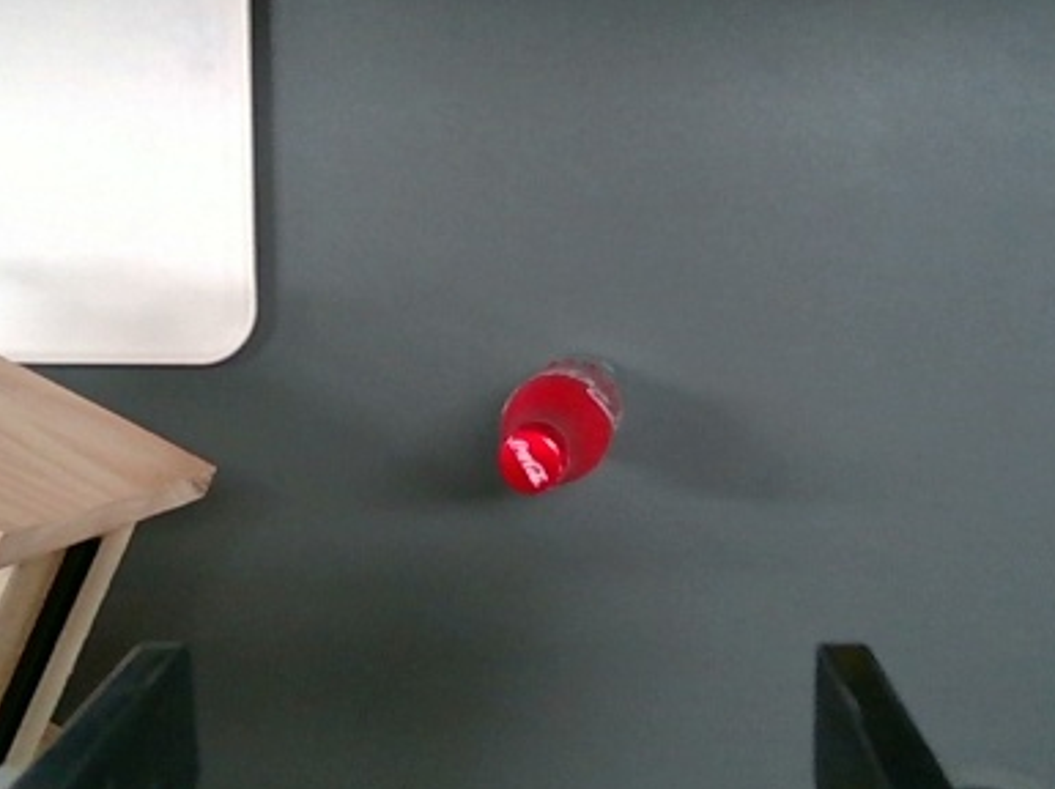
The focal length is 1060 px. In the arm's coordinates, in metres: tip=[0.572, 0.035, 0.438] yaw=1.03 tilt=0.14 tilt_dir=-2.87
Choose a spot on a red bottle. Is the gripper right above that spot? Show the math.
Red bottle: at (554, 431)
Spot straight below the gripper: (630, 368)
Offset right in the image ~ -0.023 m
Offset up in the image ~ -0.008 m
Image right, in the arm's axes = (cos(yaw), sin(yaw)) = (cos(1.03), sin(1.03)) = (0.515, 0.857)
Image up, in the arm's axes = (-sin(yaw), cos(yaw)) = (-0.857, 0.515)
Move = offset right * image right + offset up * image up = -0.023 * (0.515, 0.857) + (-0.008) * (-0.857, 0.515) = (-0.005, -0.024) m
Goal = tip + move = (0.572, 0.035) + (-0.005, -0.024) = (0.567, 0.011) m
Distance to move = sqrt((-0.005)**2 + (-0.024)**2) = 0.025 m
Lined up (within 0.02 m)? 0.025 >= 0.02, so no
